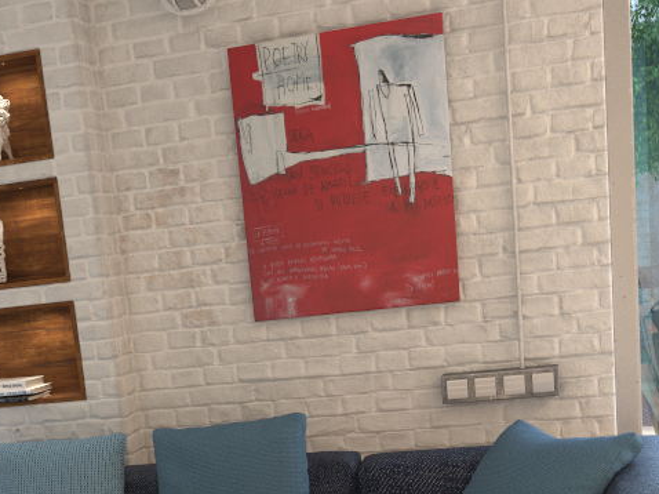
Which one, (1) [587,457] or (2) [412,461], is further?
(2) [412,461]

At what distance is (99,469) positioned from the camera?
405 centimetres

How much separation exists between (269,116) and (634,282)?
1.39 meters

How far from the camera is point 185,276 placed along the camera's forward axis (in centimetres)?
458

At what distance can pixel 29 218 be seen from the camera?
15.3ft

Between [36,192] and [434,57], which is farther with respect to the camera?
[36,192]

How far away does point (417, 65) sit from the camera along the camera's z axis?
4390 mm

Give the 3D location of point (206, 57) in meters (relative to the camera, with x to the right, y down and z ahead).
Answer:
(-0.45, -0.66, 4.55)

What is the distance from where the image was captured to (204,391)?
4.57 m

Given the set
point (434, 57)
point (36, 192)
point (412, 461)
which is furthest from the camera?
point (36, 192)

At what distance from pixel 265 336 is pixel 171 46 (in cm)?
108

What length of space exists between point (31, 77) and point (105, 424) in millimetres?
1309

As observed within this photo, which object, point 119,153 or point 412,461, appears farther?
point 119,153

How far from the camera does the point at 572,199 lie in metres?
4.34

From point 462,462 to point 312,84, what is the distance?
1425mm

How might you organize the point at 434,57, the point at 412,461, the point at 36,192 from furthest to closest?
the point at 36,192 > the point at 434,57 > the point at 412,461

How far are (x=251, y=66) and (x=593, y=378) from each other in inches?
63.8

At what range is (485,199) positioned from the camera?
14.4 ft

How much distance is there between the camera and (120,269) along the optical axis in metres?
4.62

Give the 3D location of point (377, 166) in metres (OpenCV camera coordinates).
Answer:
(0.16, -0.27, 4.42)

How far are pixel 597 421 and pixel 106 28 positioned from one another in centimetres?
225

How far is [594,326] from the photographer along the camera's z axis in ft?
14.2

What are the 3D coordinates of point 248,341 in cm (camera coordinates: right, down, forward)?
(-30, 34, 454)
